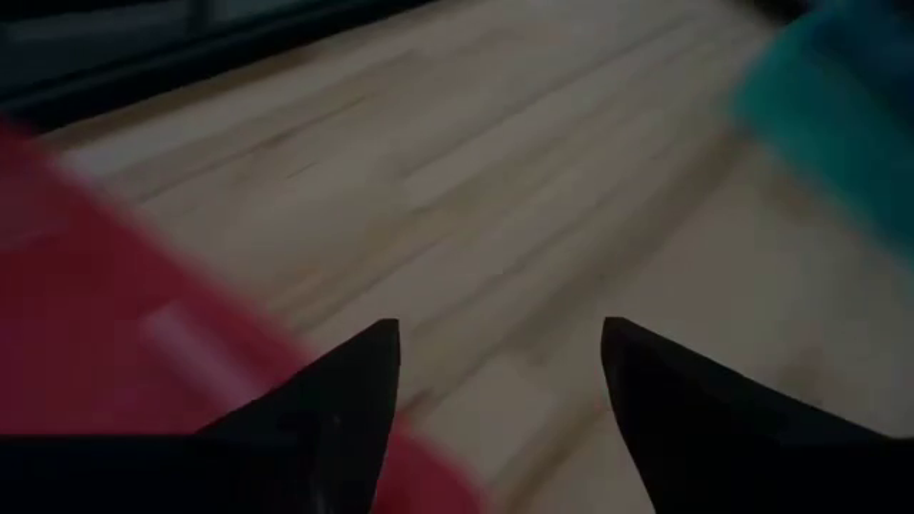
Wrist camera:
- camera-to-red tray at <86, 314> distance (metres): 0.216
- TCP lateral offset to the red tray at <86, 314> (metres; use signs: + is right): -0.187
